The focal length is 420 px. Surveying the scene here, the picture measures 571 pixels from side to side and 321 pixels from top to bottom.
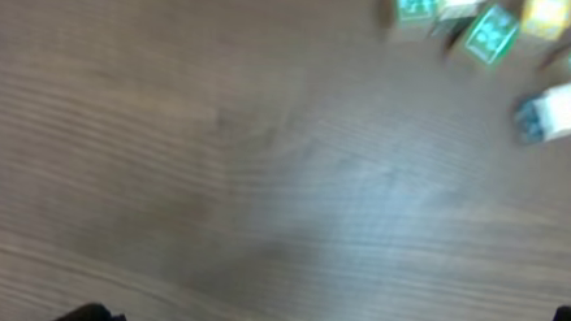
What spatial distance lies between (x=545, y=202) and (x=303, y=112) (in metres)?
0.195

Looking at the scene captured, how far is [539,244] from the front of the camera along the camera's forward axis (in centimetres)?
29.7

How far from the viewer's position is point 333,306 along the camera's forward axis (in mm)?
289

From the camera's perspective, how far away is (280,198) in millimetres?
298

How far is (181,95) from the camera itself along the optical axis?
308 mm

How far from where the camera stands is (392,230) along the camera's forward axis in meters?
0.297

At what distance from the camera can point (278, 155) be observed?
0.994 feet

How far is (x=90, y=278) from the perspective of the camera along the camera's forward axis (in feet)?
0.946

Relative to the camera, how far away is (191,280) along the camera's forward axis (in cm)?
28.9

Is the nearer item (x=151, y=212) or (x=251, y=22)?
(x=151, y=212)

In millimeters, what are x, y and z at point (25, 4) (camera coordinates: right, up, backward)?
(-181, 109, -315)

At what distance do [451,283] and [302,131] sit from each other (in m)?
0.154

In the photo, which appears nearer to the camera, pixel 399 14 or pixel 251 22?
pixel 399 14

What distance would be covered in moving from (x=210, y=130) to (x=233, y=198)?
51 millimetres

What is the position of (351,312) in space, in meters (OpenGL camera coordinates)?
(0.047, -0.107, -0.288)

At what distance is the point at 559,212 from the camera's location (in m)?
0.301

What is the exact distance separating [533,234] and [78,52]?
0.355 meters

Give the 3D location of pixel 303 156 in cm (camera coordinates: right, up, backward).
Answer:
(1.4, 0.2, -30.3)

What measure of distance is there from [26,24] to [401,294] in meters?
0.324

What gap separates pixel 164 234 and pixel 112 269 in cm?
4.1
